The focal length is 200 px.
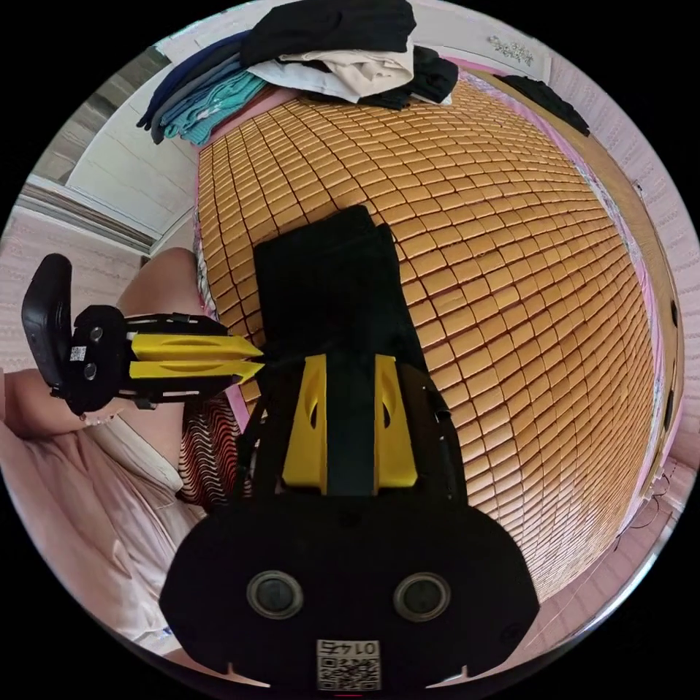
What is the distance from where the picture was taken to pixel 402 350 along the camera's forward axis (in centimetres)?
21.9

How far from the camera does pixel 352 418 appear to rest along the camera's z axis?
0.727 feet

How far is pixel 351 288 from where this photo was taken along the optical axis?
0.736ft

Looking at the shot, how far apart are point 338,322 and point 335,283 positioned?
0.150ft

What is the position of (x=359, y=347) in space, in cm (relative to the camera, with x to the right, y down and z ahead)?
(1.0, -0.3, 22.4)

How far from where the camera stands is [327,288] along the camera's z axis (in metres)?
0.23

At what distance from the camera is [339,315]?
22.6 cm

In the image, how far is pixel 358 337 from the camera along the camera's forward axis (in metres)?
0.22

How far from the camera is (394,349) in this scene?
0.22 m

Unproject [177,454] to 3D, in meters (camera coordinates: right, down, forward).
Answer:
(-0.345, 0.203, 0.287)

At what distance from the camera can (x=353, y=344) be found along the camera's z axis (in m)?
0.22

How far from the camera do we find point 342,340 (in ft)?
0.74

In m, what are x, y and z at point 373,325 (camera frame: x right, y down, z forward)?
(0.026, -0.027, 0.223)
